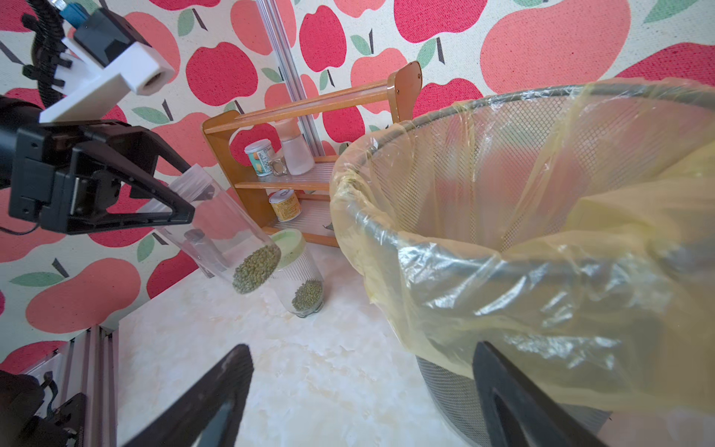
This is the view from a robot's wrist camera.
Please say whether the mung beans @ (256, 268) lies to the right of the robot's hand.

no

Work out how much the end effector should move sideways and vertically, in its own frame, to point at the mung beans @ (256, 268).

In the gripper's own frame, pointing the fingers straight at the mung beans @ (256, 268) calls for a shift of 10.6 cm left and 7.0 cm down.

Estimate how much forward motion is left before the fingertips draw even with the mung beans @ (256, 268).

The approach-axis offset between the TCP and the mung beans @ (256, 268) is 14.2 cm.

